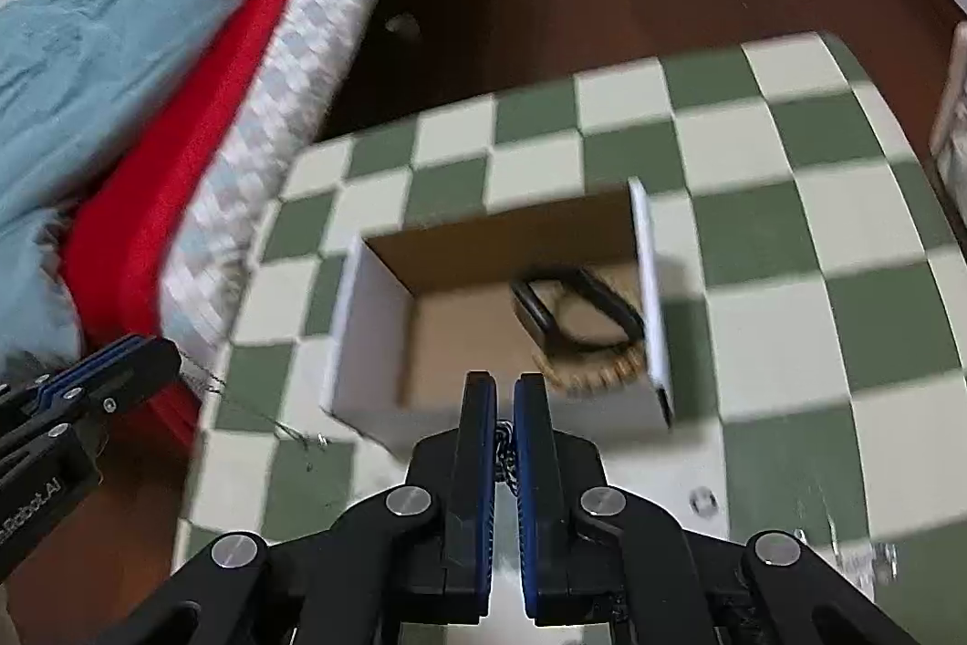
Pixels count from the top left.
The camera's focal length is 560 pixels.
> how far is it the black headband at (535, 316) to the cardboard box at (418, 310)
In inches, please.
4.5
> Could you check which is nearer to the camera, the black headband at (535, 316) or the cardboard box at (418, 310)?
black headband
